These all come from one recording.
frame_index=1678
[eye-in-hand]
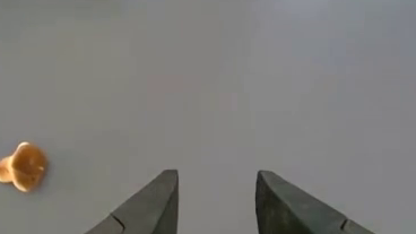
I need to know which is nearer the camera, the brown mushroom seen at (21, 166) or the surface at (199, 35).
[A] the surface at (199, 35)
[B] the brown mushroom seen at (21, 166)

B

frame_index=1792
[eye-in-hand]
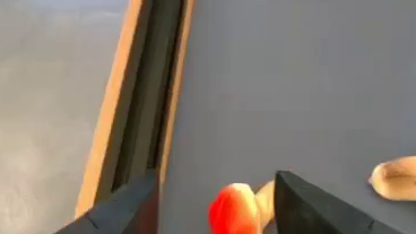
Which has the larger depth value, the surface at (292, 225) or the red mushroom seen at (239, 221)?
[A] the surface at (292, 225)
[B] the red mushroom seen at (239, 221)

B

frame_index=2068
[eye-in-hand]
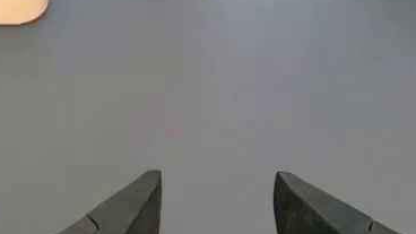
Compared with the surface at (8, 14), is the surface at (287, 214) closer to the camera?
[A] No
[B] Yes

B

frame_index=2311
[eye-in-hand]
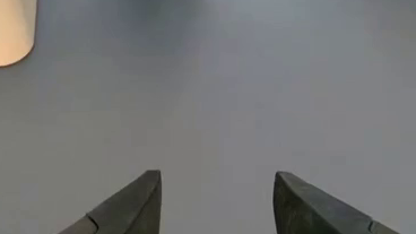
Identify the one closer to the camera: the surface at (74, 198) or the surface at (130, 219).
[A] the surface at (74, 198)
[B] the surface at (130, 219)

B

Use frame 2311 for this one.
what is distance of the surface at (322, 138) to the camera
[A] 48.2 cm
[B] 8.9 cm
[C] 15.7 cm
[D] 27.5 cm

D

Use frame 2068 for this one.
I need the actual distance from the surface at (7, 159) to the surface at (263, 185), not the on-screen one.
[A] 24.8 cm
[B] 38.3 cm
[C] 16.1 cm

C

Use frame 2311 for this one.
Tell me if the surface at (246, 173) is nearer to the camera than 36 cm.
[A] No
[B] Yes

B

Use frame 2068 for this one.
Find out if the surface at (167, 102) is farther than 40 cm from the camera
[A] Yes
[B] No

B

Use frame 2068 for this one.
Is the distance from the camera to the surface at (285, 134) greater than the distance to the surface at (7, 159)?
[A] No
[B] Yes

B

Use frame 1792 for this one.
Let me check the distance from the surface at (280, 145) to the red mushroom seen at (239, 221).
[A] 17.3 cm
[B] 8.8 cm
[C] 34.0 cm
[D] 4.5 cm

D

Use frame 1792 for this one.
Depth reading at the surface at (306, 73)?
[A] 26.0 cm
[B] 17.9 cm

B

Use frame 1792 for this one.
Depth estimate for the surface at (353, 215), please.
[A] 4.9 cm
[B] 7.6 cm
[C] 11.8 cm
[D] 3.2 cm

B

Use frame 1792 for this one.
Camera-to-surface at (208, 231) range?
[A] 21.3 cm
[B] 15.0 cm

B

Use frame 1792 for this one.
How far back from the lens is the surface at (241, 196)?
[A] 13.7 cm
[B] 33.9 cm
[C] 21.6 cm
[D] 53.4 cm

A

